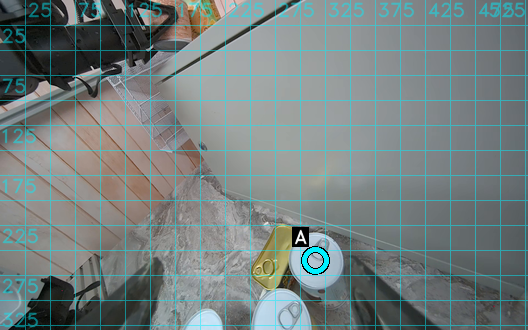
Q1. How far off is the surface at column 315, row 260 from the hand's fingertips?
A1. 20.3 cm

